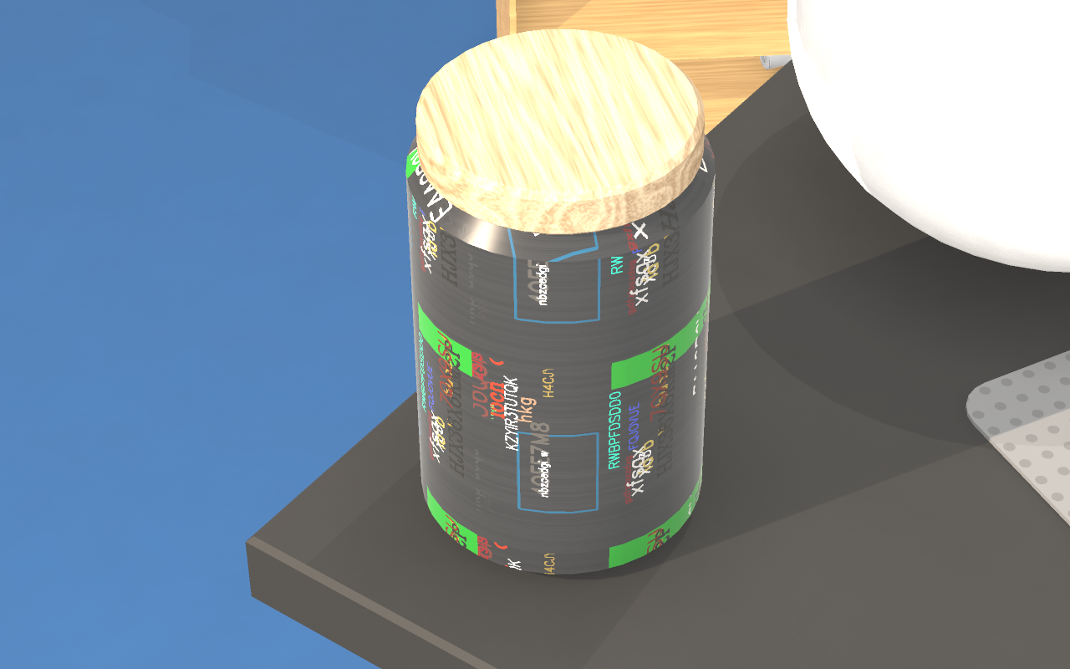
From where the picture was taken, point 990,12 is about 101.0 cm away.
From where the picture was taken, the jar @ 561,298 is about 74.7 cm away.
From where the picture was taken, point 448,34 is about 248.2 cm away.
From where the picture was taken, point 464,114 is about 75.6 cm away.
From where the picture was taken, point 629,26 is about 222.1 cm away.
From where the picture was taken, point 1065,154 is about 97.8 cm away.
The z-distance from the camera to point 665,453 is 80.3 cm.
